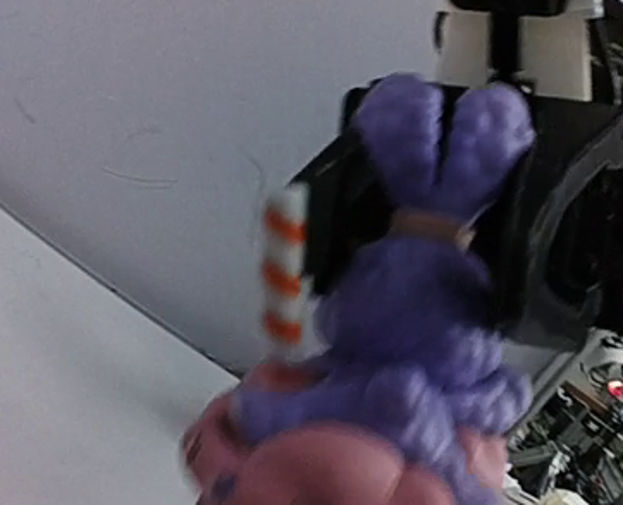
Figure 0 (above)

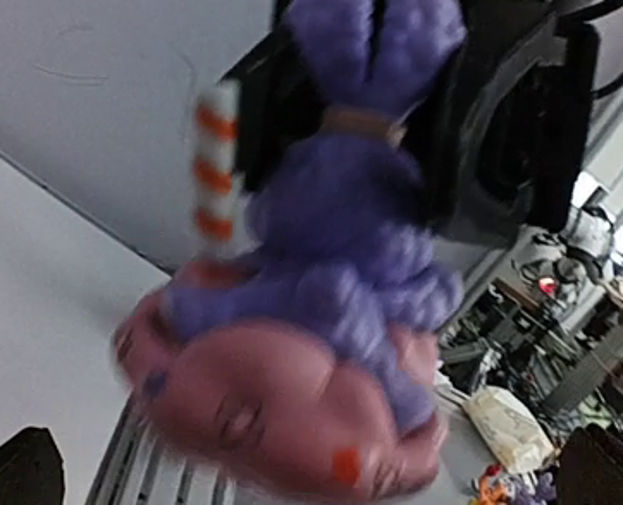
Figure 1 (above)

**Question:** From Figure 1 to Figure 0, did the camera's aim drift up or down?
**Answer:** up

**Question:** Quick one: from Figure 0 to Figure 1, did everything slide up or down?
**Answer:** up

